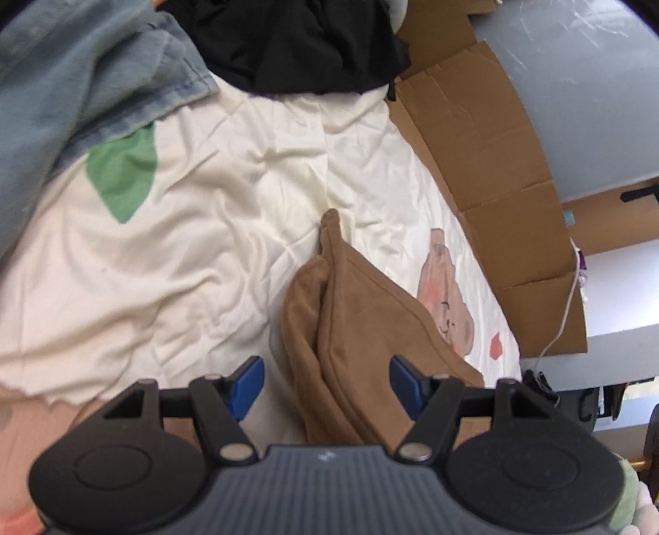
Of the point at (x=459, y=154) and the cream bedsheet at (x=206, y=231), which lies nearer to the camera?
the cream bedsheet at (x=206, y=231)
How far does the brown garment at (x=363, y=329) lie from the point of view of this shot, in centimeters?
about 25.9 cm
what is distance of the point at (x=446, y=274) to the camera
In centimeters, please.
about 42.9 cm
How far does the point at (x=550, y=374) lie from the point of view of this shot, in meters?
about 0.688 m
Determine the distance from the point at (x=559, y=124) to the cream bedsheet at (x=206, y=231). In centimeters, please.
about 62.2 cm
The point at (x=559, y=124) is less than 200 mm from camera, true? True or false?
false
